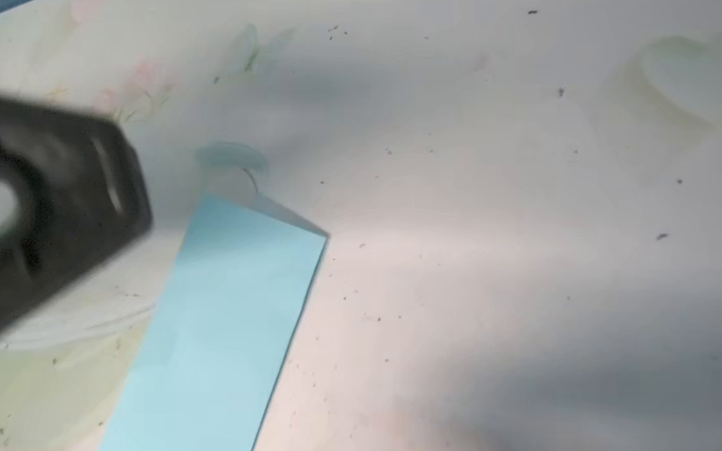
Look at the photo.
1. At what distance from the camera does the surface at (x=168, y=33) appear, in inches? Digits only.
12
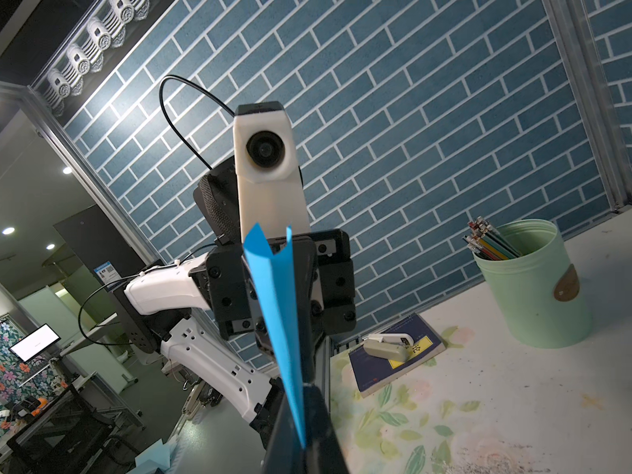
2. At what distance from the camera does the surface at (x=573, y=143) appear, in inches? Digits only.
24
